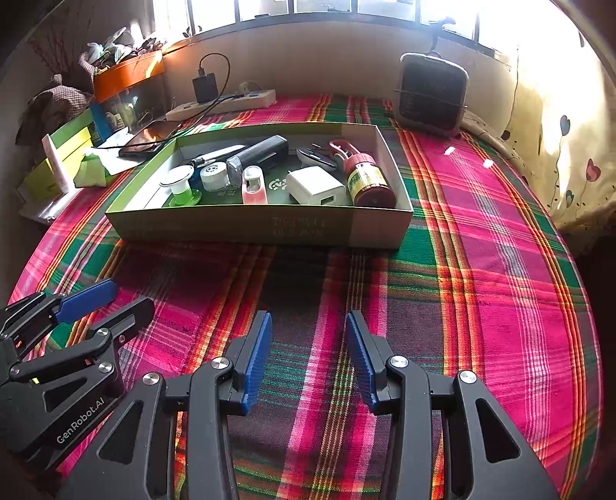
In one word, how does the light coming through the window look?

Bright

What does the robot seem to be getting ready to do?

Pick up or sort small items

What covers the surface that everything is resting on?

The surface is covered with a colorful plaid tablecloth.

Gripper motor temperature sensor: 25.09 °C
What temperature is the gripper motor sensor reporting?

The gripper motor sensor reports 25.09 °C.

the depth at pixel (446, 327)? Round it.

0.12 meters

